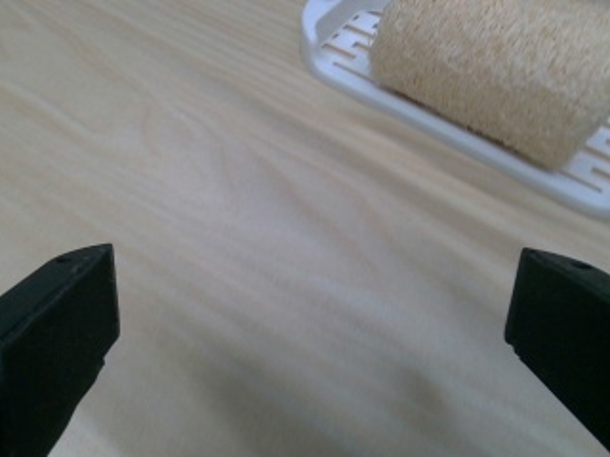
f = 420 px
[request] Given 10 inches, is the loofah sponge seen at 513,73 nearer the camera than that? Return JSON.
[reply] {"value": true}
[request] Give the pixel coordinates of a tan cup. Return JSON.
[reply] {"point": null}
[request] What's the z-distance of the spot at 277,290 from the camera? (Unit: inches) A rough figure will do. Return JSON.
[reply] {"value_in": 5}
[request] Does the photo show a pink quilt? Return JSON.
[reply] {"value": false}
